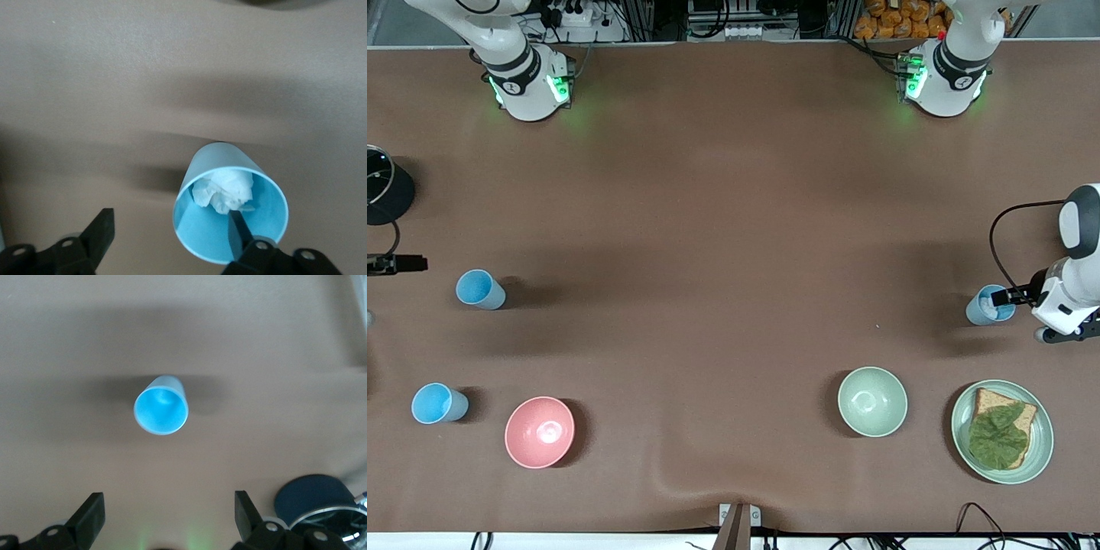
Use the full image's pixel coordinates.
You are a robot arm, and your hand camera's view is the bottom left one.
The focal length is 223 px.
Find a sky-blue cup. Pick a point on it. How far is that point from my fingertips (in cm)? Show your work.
Where the fingertips would meet: pixel (170, 494), depth ≈ 16.4 cm
Sky-blue cup: pixel (161, 413), depth ≈ 37.8 cm
Ahead = object depth - fingertip depth = 37.8 - 16.4 = 21.4 cm
Right of the fingertips ≈ -2.9 cm
Down from the fingertips ≈ -6.0 cm
Straight-line distance = √(ahead² + right² + down²) = √(21.4² + (-2.9)² + (-6.0)²) = 22.4 cm
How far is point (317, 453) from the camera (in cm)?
43.8
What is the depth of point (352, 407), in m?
0.389
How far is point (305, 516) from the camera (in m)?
0.397
